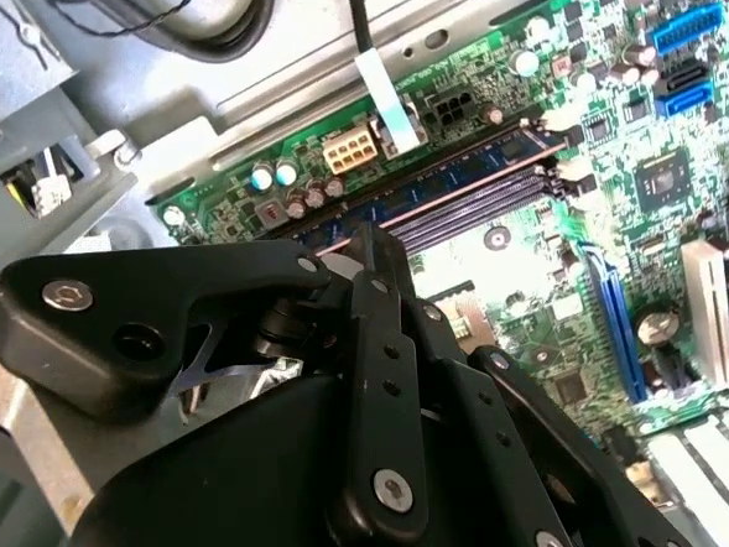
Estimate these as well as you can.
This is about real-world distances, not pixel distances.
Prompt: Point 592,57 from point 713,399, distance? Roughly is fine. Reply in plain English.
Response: As the crow flies, point 592,57 to point 713,399 is 0.21m.

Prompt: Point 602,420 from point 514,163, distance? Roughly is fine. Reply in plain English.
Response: As the crow flies, point 602,420 to point 514,163 is 0.19m.

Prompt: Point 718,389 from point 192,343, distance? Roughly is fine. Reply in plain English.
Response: As the crow flies, point 718,389 to point 192,343 is 0.30m.

